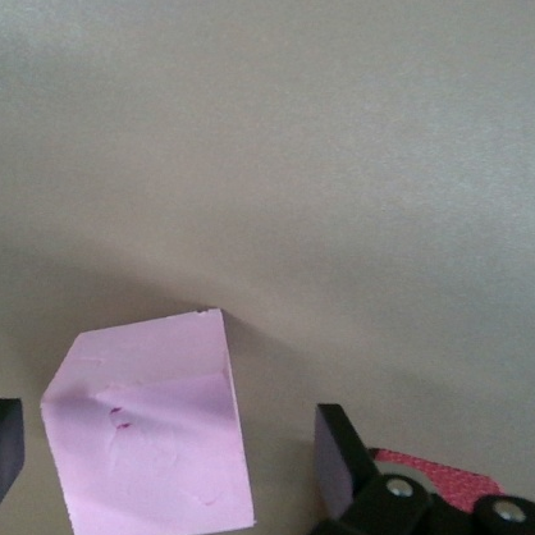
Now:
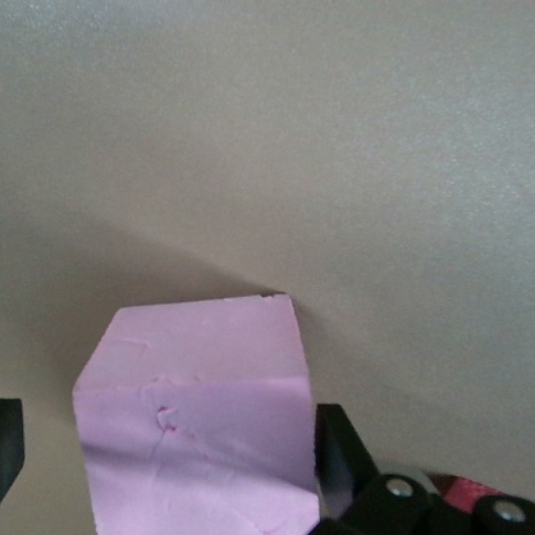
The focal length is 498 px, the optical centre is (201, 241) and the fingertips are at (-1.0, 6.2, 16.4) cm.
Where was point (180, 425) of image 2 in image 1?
[130, 422]
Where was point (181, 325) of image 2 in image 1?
[129, 342]
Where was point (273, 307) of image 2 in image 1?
[206, 321]
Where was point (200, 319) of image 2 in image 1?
[145, 335]
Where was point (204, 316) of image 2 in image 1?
[148, 333]
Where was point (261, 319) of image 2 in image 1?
[196, 331]
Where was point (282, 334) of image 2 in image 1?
[209, 340]
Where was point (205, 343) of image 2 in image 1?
[147, 352]
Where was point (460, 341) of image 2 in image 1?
[368, 332]
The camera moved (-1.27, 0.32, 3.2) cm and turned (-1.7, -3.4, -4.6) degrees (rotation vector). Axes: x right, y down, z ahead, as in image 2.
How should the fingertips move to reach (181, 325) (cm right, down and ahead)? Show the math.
In image 1: (129, 342)
Lens distortion: small
Corrected for the turn = (129, 342) rotated by (1.7, 3.4, 4.6) degrees = (152, 321)
Parallax in x = 152 - 181 = -29 px
Pixels from centre = 152 - 201 = -49 px
Depth = (focal length * move right - pixels from centre * move ahead) / parallax = (498 * (-1.27) - (-49) * 3.2) / (-29) = (-632.46 - (-156.8)) / (-29) = -475.66 / (-29) = 16.4 cm
Right of the camera = (x - centre x) * depth / focal length = (181 - 201) * 16.4 / 498 = -0.7 cm
Down from the camera = (y - centre y) * depth / focal length = (325 - 241) * 16.4 / 498 = 2.8 cm
Offset = (right, down, depth) - fingertips = (-0.7, 2.8, 16.4) - (-1.0, 6.2, 16.4) = (0.3, -3.4, 0.0) cm
Is that point where the fingertips would close? no
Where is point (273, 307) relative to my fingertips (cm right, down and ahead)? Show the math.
In image 1: (206, 321)
Lens distortion: small
Corrected for the turn = (206, 321) rotated by (1.7, 3.4, 4.6) degrees = (230, 307)
Parallax in x = 230 - 273 = -43 px
Pixels from centre = 230 - 201 = 29 px
Depth = (focal length * move right - pixels from centre * move ahead) / parallax = (498 * (-1.27) - 29 * 3.2) / (-43) = (-632.46 - 92.8) / (-43) = -725.26 / (-43) = 16.9 cm
Right of the camera = (x - centre x) * depth / focal length = (273 - 201) * 16.9 / 498 = 2.4 cm
Down from the camera = (y - centre y) * depth / focal length = (307 - 241) * 16.9 / 498 = 2.2 cm
Offset = (right, down, depth) - fingertips = (2.4, 2.2, 16.9) - (-1.0, 6.2, 16.4) = (3.4, -4.0, 0.5) cm
Is that point where the fingertips would close? no
